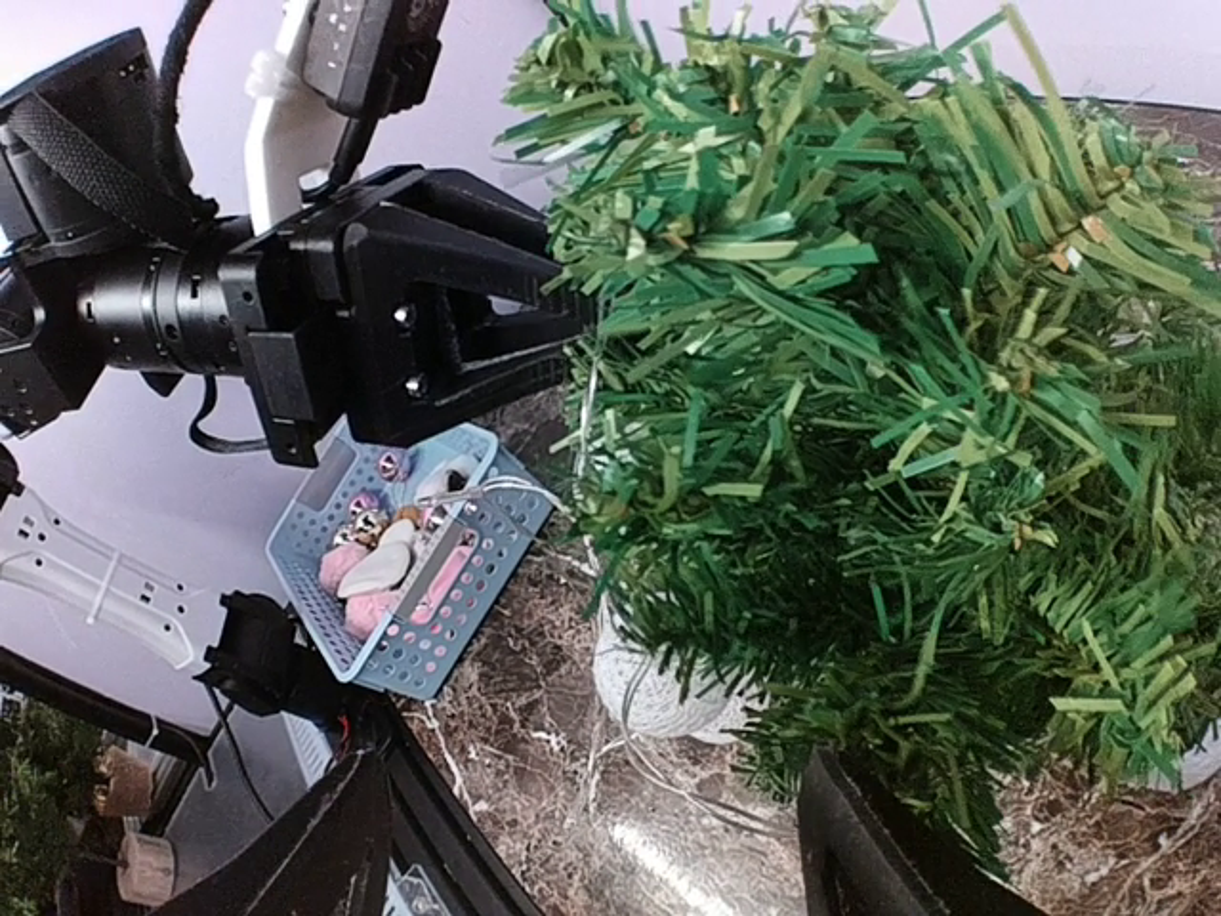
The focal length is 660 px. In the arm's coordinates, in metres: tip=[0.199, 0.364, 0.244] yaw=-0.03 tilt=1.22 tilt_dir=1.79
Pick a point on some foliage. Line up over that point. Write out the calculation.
Foliage: at (901, 363)
Where the gripper would land: (891, 844)
Offset right in the picture ~ 0.063 m
Offset up in the picture ~ 0.043 m
Picture right, in the arm's axes = (cos(yaw), sin(yaw)) = (cos(-0.03), sin(-0.03)) = (1.000, -0.030)
Picture up, in the arm's axes = (-sin(yaw), cos(yaw)) = (0.030, 1.000)
Move = offset right * picture right + offset up * picture up = 0.063 * (1.000, -0.030) + 0.043 * (0.030, 1.000) = (0.064, 0.041) m
Goal = tip + move = (0.199, 0.364) + (0.064, 0.041) = (0.263, 0.405) m
Distance to move = sqrt(0.064**2 + 0.041**2) = 0.076 m
Lined up before moving (within 0.02 m)? 0.076 >= 0.02, so no
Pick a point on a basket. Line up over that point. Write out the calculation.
Basket: at (409, 659)
Where the gripper would land: (891, 844)
Offset right in the picture ~ -0.297 m
Offset up in the picture ~ 0.154 m
Picture right, in the arm's axes = (cos(yaw), sin(yaw)) = (cos(-0.03), sin(-0.03)) = (1.000, -0.030)
Picture up, in the arm's axes = (-sin(yaw), cos(yaw)) = (0.030, 1.000)
Move = offset right * picture right + offset up * picture up = -0.297 * (1.000, -0.030) + 0.154 * (0.030, 1.000) = (-0.292, 0.163) m
Goal = tip + move = (0.199, 0.364) + (-0.292, 0.163) = (-0.093, 0.527) m
Distance to move = sqrt((-0.292)**2 + 0.163**2) = 0.334 m
Lined up before moving (within 0.02 m)? 0.334 >= 0.02, so no
